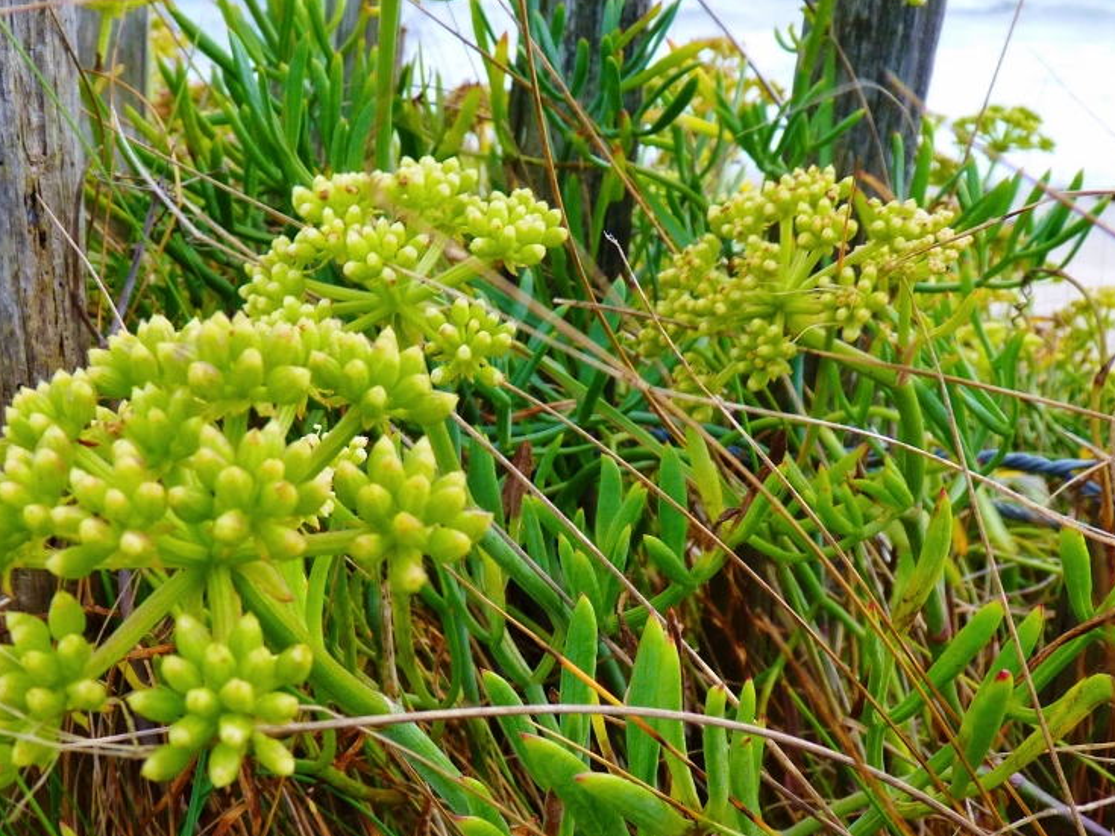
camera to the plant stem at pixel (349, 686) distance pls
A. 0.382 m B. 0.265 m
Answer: B. 0.265 m
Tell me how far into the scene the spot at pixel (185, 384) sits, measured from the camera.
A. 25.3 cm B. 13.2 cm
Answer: A. 25.3 cm
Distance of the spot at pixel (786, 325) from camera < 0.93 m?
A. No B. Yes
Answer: B. Yes
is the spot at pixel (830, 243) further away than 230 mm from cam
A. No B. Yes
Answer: B. Yes
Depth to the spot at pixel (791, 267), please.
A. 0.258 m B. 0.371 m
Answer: B. 0.371 m
